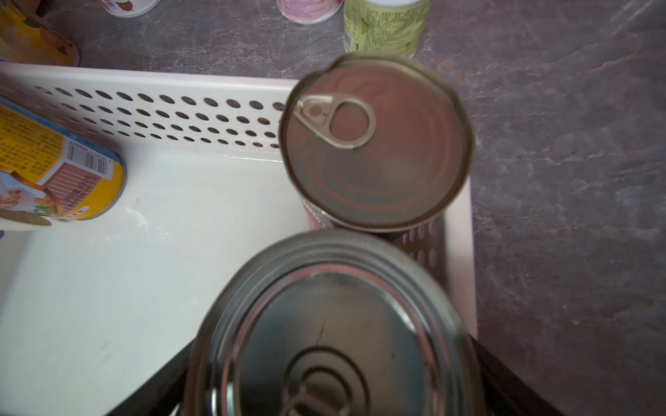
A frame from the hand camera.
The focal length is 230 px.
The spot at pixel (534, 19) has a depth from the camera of 0.234m.
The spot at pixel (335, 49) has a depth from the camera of 0.238m.
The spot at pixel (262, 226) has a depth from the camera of 0.194m.
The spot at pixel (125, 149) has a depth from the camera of 0.218m.
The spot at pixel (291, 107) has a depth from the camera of 0.091m.
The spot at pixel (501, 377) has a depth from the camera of 0.066m.
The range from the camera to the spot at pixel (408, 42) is 0.207m.
